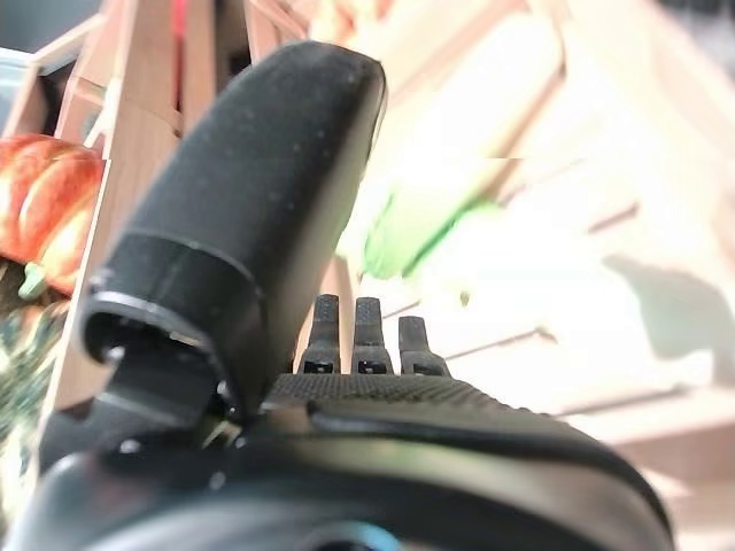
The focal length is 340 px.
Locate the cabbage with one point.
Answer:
(461, 218)

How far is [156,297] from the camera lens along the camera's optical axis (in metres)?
0.051

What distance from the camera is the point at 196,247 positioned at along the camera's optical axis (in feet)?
0.183

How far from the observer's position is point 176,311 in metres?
0.051

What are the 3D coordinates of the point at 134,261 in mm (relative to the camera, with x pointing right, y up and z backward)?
(-32, 2, -54)

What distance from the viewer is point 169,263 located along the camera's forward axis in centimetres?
5.4

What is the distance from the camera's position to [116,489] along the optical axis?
0.156 feet

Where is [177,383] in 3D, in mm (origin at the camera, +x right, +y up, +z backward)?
(-26, -17, -56)

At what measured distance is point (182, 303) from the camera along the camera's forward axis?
51 millimetres

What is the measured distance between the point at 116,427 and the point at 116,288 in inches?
0.83

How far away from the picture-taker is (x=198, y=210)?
2.32 inches

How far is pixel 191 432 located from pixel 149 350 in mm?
15

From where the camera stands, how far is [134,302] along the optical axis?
0.051m
